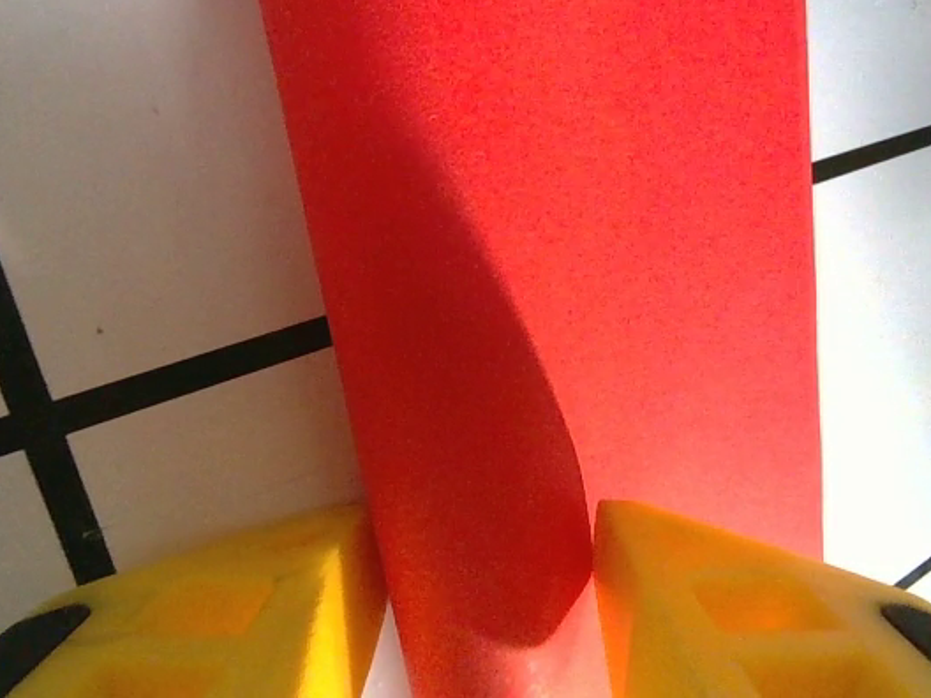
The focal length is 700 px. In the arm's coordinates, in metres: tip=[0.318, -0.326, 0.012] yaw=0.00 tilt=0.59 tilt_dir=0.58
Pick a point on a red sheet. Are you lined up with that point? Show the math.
Red sheet: at (538, 53)
Where the gripper would land: (478, 532)
Offset right in the picture ≈ 0.008 m
Offset up in the picture ≈ 0.063 m
Picture right, in the arm's axes = (cos(yaw), sin(yaw)) = (cos(0.00), sin(0.00)) = (1.000, 0.000)
Picture up, in the arm's axes = (-sin(yaw), cos(yaw)) = (0.000, 1.000)
Move = offset right × picture right + offset up × picture up = 0.008 × (1.000, 0.000) + 0.063 × (0.000, 1.000) = (0.008, 0.063) m
Goal = tip + move = (0.318, -0.326) + (0.008, 0.063) = (0.326, -0.263) m
Distance to move = √(0.008² + 0.063²) = 0.064 m
Lined up (within 0.02 m)? 0.064 ≥ 0.02, so no
